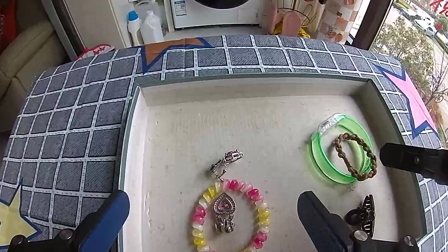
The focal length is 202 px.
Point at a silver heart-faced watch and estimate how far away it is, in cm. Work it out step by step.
Position in the image: (224, 206)
Edges: (213, 211), (234, 213)
Span in pixels = sqrt((234 - 213)**2 + (213 - 211)**2) = 21 px
Real span ~ 1.6 cm
Depth = focal length * real span / span in pixels = 202 * 1.6 / 21 = 15.4 cm
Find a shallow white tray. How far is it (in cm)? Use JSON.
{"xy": [140, 204], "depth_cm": 16.3}
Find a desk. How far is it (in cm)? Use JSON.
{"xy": [80, 113], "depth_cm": 22.2}
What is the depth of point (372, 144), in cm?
18.5
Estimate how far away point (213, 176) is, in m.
0.176
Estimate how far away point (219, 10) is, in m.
1.103
